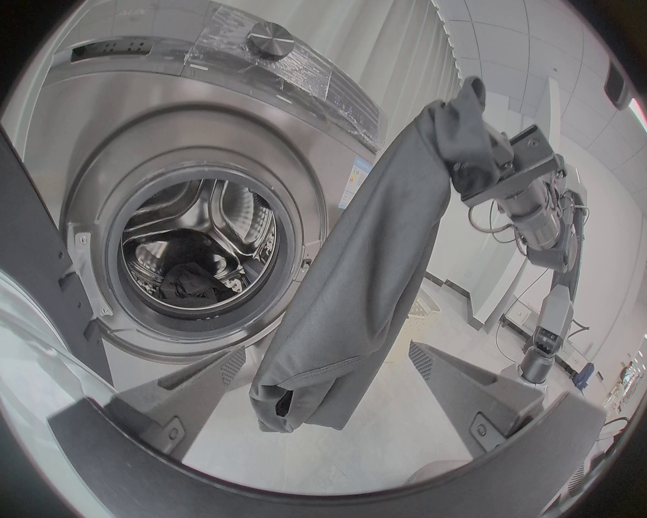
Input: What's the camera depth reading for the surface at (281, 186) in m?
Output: 0.259m
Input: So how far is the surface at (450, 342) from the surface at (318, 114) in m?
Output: 1.506m
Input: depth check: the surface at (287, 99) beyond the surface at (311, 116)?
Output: nope
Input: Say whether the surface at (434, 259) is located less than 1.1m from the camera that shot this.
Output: nope
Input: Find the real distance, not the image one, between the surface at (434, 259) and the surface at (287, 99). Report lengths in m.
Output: 2.627m
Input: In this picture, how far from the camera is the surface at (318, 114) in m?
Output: 0.216m
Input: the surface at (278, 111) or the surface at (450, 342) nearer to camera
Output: the surface at (278, 111)
